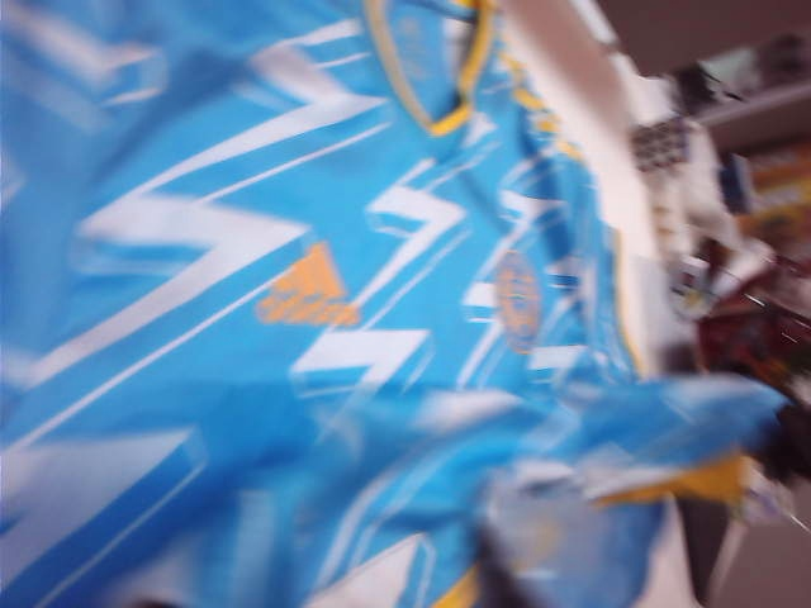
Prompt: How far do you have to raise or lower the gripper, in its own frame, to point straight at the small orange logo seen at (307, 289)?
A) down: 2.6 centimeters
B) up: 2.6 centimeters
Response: A

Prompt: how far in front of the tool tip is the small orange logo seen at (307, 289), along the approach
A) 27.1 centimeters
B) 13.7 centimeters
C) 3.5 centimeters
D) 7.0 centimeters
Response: B

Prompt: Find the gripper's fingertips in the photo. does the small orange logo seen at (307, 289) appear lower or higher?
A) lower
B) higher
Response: B

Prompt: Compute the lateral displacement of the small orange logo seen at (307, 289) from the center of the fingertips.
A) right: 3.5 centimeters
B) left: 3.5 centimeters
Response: B

